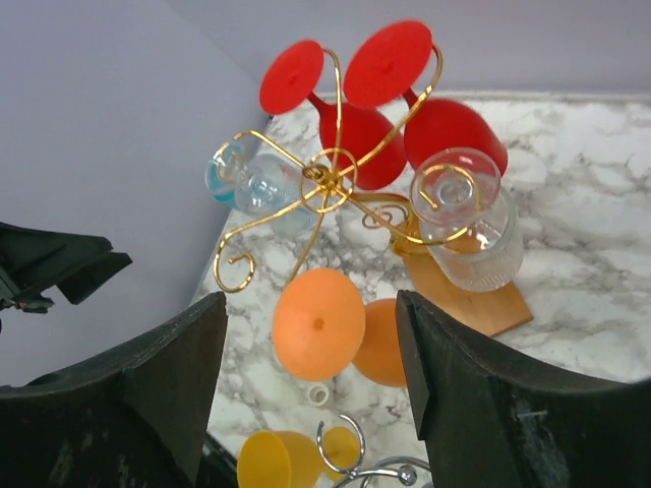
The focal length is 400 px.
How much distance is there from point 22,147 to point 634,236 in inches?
35.17

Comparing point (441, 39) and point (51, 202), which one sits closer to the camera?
point (441, 39)

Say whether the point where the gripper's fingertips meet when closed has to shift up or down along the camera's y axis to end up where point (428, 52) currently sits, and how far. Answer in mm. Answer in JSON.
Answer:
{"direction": "up", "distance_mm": 153}

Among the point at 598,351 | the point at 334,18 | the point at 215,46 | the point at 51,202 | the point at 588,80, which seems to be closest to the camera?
the point at 598,351

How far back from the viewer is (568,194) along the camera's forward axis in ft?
1.704

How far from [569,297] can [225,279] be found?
0.636 meters

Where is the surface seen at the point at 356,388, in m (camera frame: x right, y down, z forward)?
(0.042, 0.216, 0.606)

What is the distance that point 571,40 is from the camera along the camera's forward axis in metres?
0.487

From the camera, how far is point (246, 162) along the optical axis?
0.361 metres

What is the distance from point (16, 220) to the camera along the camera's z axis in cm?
66.4

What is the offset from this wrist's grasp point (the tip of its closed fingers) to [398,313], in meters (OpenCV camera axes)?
(0.031, 0.005, -0.003)

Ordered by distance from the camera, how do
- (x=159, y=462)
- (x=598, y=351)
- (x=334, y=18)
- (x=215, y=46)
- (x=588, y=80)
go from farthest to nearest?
(x=215, y=46)
(x=334, y=18)
(x=588, y=80)
(x=598, y=351)
(x=159, y=462)

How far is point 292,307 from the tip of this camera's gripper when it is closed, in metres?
0.136

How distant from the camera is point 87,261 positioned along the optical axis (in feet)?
1.193

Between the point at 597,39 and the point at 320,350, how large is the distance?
0.500 meters

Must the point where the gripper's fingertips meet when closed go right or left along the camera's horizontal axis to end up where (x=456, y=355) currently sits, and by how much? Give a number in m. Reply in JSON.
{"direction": "right", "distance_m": 0.033}

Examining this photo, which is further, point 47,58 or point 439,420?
point 47,58

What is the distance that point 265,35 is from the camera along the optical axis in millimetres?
745

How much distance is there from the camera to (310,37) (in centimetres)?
69.8

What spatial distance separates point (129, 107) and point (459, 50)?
0.596 metres

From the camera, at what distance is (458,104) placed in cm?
34.6

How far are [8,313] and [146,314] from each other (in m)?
0.249

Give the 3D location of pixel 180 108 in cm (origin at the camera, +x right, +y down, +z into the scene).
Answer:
(-30.8, -28.8, 82.4)

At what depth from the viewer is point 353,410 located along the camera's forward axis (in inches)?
23.58

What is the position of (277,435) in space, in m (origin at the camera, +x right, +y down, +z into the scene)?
(-0.061, 0.223, 0.469)

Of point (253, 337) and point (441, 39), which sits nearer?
point (441, 39)

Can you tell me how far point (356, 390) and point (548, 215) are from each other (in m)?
0.370
